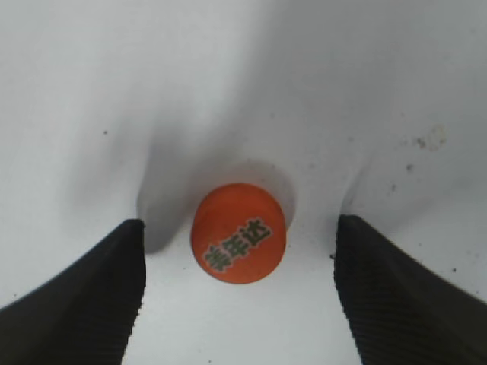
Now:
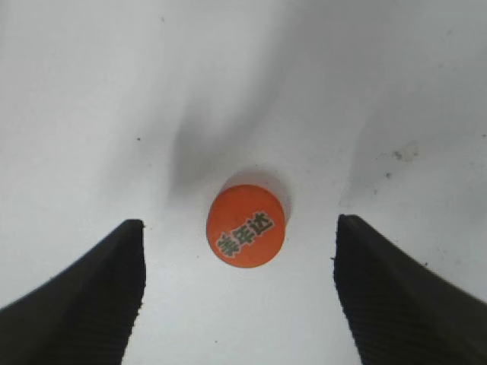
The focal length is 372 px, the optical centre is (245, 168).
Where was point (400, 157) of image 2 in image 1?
[423, 145]
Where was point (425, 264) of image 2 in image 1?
[453, 269]
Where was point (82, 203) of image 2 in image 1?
[44, 212]
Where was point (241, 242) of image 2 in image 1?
[233, 255]
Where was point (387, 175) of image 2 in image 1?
[408, 167]
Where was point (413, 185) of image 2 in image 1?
[439, 178]
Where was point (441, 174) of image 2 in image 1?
[473, 164]
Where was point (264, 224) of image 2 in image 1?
[260, 233]
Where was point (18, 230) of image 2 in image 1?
out of view
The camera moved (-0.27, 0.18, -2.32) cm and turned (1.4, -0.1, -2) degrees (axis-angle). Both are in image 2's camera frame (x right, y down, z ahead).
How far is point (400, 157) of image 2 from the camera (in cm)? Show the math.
In image 1: (423, 145)
Lens distortion: small
Corrected for the turn = (423, 145) rotated by (-1.4, 0.1, 2) degrees = (424, 160)
Shift in x = 424 − 400 = 24 px
Pixels from centre = 424 − 245 = 179 px
Depth = (focal length × move right − pixels from centre × move ahead) ÷ shift = (372 × (-0.27) − 179 × (-2.32)) ÷ 24 = (-100.44 − (-415.28)) ÷ 24 = 314.84 ÷ 24 = 13.1 cm
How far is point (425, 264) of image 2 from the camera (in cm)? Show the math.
In image 1: (453, 269)
Lens distortion: small
Corrected for the turn = (453, 269) rotated by (-1.4, 0.1, 2) degrees = (452, 286)
Shift in x = 452 − 425 = 27 px
Pixels from centre = 452 − 245 = 207 px
Depth = (focal length × move right − pixels from centre × move ahead) ÷ shift = (372 × (-0.27) − 207 × (-2.32)) ÷ 27 = (-100.44 − (-480.24)) ÷ 27 = 379.8 ÷ 27 = 14.1 cm
